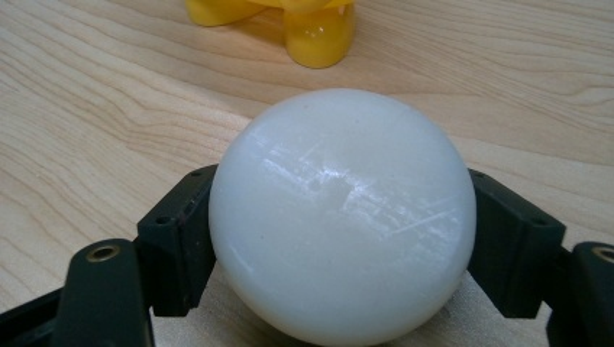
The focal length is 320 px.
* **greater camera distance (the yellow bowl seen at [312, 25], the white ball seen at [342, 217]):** yellow bowl
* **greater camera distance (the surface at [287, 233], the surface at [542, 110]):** surface at [542, 110]
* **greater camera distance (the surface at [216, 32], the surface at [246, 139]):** surface at [216, 32]
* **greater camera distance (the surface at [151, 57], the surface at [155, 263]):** surface at [151, 57]
